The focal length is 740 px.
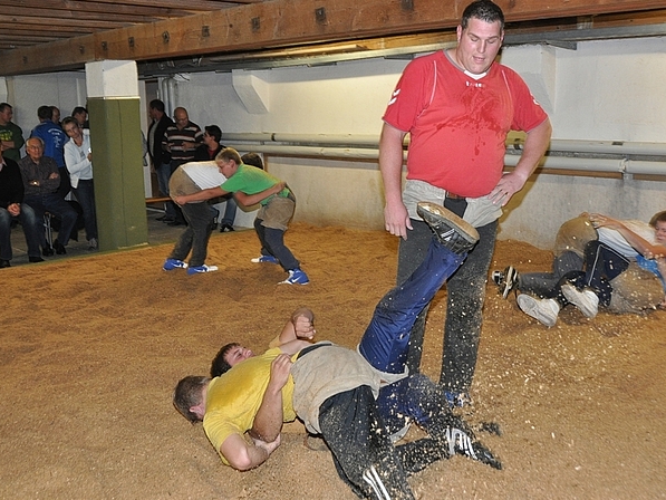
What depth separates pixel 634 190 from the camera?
6873 millimetres

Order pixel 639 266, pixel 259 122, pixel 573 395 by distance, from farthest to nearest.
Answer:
pixel 259 122, pixel 639 266, pixel 573 395

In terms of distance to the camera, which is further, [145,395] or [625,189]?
[625,189]

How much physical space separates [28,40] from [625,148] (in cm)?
698

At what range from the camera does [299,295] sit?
5.98 m

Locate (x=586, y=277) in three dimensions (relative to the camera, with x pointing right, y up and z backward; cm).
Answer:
(180, -19, -524)

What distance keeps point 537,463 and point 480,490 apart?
0.34m

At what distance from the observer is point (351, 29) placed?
17.9 ft

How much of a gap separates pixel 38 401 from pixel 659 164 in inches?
209

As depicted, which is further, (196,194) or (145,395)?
(196,194)

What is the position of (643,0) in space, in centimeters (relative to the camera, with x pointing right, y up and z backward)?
(165, 133, -393)

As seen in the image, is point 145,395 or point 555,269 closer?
point 145,395

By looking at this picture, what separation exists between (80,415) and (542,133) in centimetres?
261

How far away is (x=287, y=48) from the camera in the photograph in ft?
28.9

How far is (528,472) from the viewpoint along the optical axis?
118 inches

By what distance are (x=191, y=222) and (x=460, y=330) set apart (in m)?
4.06

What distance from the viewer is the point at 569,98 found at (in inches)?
284

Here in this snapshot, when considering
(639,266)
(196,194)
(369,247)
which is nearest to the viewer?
(639,266)

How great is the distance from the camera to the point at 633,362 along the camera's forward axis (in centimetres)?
429

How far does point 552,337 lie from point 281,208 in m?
2.78

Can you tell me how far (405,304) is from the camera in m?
2.93

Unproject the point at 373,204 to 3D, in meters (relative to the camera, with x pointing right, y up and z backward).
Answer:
(0.49, 0.56, -9.07)

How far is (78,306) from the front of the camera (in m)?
5.80
